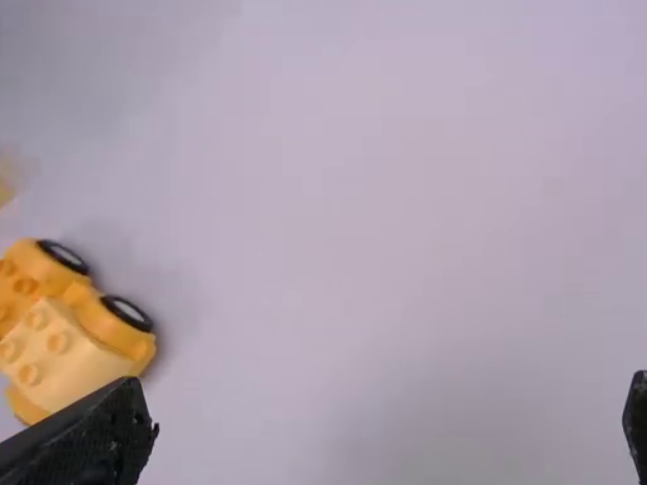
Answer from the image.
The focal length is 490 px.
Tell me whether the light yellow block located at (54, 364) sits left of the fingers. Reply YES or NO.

YES

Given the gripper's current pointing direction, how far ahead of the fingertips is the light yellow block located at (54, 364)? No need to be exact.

9 cm

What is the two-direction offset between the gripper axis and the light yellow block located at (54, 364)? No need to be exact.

left by 14 cm / down by 7 cm

